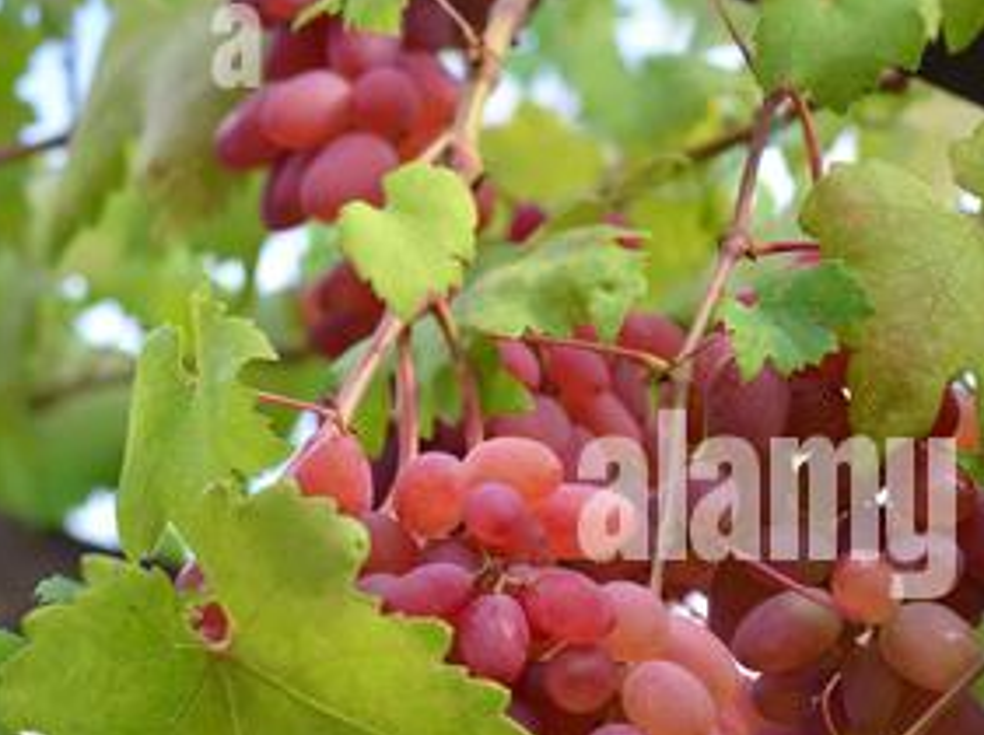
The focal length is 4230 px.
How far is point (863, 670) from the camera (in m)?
0.900
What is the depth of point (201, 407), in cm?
85.0
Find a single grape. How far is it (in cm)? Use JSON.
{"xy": [786, 631], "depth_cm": 88.7}
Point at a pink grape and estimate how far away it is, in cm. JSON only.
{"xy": [495, 638], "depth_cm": 82.9}
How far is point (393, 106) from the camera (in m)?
1.050
